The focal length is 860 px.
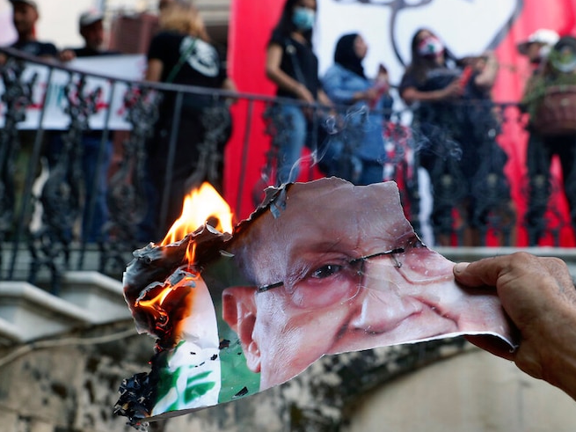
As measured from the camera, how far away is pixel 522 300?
1498 mm

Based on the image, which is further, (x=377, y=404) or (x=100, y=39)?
(x=100, y=39)

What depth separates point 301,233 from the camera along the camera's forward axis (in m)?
1.65

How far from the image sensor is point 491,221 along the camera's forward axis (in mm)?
6261

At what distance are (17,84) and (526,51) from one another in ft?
13.3

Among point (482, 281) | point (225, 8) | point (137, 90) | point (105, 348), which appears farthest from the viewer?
point (225, 8)

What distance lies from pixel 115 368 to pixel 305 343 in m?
3.42

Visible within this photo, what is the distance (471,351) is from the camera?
522 cm

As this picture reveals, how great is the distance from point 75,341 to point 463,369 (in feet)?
7.59

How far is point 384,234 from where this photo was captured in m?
1.68

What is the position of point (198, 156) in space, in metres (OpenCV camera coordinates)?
(-0.63, -0.42, 6.09)

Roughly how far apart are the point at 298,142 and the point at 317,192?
454 cm

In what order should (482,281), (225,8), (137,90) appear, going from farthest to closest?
(225,8) > (137,90) > (482,281)

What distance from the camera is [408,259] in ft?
5.48

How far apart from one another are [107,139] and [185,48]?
853mm

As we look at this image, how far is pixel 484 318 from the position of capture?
1536 millimetres

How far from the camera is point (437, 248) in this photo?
18.8 feet

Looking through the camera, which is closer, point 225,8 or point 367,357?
point 367,357

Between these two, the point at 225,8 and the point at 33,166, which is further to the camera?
the point at 225,8

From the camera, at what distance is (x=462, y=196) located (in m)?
6.20

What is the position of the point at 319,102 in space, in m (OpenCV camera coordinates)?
(0.24, -0.85, 6.43)

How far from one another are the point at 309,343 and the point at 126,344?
3.49 metres

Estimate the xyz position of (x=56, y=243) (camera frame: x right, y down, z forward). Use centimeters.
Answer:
(-138, 16, 515)
